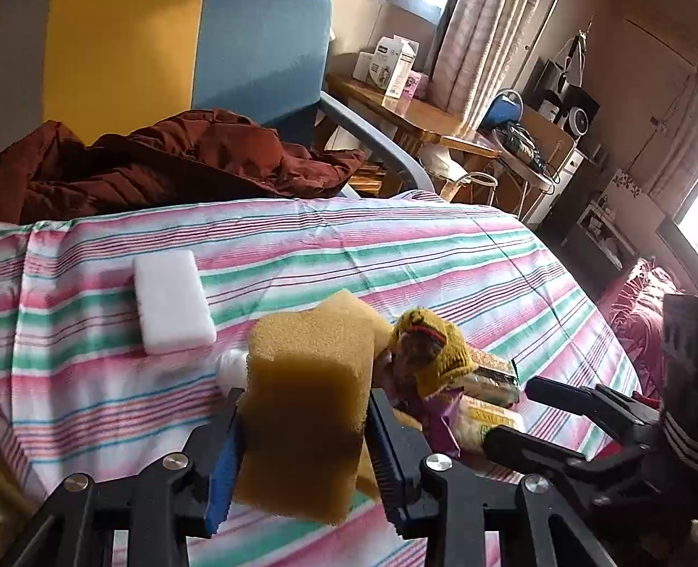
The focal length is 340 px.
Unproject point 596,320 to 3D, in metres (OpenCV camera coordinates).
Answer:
(0.528, 0.065, 0.579)

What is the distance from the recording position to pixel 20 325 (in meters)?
0.181

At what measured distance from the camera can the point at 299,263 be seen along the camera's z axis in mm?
354

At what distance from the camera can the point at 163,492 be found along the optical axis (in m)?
0.056

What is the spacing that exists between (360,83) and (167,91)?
75.7cm

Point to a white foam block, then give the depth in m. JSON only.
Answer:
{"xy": [172, 302], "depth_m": 0.244}

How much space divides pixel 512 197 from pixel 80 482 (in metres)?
2.236

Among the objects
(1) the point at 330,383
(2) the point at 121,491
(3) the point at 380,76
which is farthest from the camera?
(3) the point at 380,76

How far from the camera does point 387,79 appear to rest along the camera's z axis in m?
1.090

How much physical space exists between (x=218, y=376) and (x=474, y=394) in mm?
244

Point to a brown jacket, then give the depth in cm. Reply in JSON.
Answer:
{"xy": [158, 169], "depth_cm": 40.0}

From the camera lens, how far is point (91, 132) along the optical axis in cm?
58.1

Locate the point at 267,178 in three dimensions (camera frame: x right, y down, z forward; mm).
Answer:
(-125, -167, 512)

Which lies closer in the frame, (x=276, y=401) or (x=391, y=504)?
(x=391, y=504)

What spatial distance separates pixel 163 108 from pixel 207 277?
0.644 m

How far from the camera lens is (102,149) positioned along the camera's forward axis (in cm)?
36.4

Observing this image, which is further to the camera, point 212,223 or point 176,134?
point 176,134

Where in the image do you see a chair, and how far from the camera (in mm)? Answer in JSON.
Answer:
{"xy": [125, 47], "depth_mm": 514}

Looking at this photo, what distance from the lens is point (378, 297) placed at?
14.51 inches

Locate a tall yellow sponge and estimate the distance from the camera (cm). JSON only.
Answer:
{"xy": [308, 407], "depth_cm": 9.8}

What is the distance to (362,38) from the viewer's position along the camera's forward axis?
111.0 centimetres
